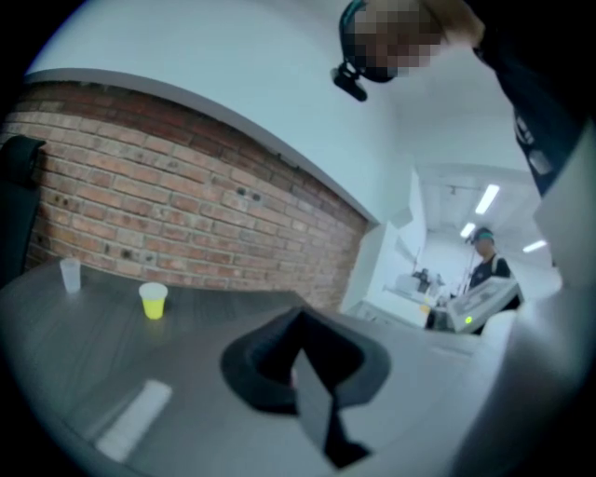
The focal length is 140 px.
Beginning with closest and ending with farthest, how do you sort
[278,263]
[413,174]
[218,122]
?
[218,122] → [278,263] → [413,174]

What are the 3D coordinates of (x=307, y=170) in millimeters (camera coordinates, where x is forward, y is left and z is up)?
(647, -45, 332)

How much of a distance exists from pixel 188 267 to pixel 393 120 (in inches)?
84.30

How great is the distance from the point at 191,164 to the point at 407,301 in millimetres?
2036

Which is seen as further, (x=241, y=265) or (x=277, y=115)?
(x=241, y=265)

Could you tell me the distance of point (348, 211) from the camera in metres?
1.004

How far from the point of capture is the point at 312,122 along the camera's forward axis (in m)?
0.516

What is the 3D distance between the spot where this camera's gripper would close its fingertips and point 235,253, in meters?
0.530

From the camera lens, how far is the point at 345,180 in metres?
0.710

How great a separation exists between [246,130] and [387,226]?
121.5cm

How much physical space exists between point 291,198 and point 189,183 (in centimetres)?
45.0

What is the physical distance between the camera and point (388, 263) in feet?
4.274

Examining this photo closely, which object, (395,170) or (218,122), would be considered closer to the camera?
(218,122)

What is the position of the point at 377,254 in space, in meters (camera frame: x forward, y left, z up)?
(1.103, -0.672, -0.136)

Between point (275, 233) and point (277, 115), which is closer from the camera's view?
point (277, 115)

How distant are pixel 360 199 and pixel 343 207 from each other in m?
0.145

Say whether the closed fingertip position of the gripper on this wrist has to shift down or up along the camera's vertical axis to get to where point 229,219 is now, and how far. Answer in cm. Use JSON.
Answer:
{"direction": "up", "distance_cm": 13.1}

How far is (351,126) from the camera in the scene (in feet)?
2.231

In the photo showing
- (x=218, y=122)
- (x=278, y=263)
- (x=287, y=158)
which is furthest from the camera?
(x=278, y=263)

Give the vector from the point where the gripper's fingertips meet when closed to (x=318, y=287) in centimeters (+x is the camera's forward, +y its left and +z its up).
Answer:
(83.3, -12.6, -28.4)

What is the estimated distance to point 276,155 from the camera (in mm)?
584

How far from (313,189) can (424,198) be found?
372.9cm

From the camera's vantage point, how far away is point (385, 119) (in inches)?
37.87

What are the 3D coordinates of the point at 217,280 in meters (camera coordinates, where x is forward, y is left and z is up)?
(0.530, 0.340, -0.176)

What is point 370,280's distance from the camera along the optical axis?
1.091 meters

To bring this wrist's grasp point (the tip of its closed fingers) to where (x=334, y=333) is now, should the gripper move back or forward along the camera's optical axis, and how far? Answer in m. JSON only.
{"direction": "back", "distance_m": 0.041}

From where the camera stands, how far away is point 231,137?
45.4 centimetres
